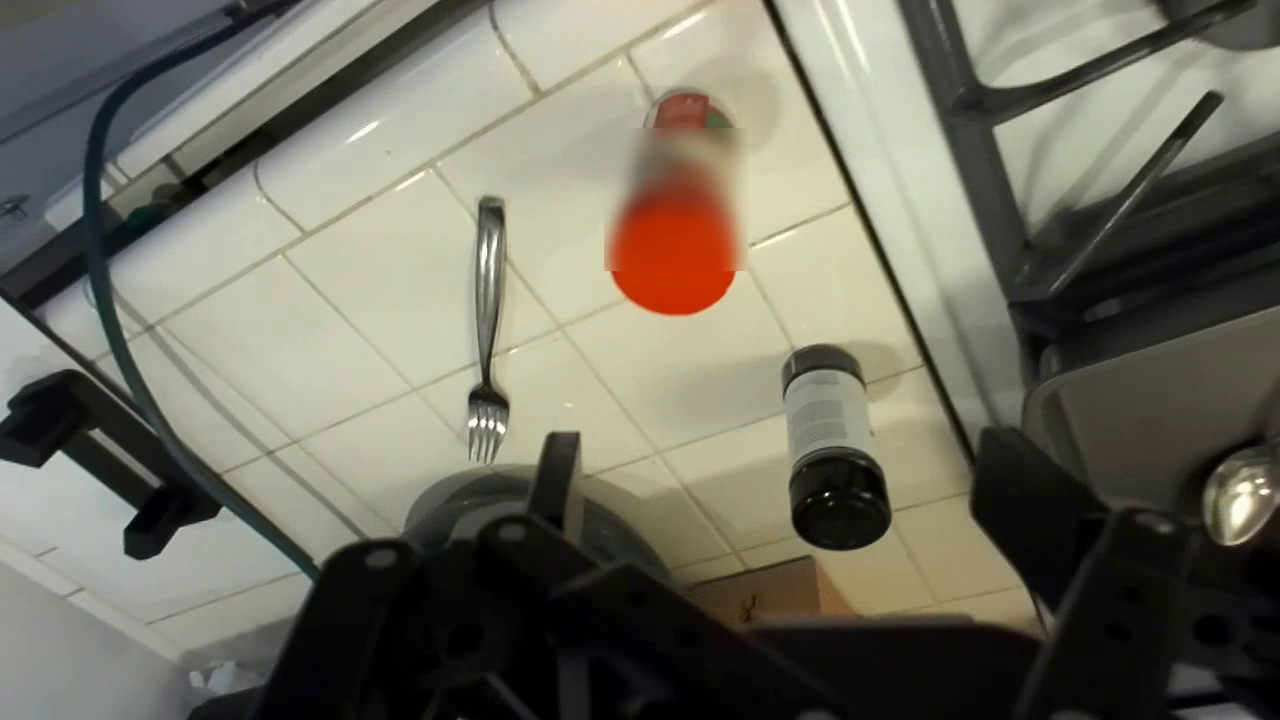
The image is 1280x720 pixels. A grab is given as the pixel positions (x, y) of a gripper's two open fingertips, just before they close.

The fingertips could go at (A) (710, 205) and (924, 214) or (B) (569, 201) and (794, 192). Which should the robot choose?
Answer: B

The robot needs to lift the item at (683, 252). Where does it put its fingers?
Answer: [[591, 207], [768, 234]]

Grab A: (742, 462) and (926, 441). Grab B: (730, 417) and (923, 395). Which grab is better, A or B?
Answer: A

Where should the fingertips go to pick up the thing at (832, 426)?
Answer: [[765, 478], [905, 467]]

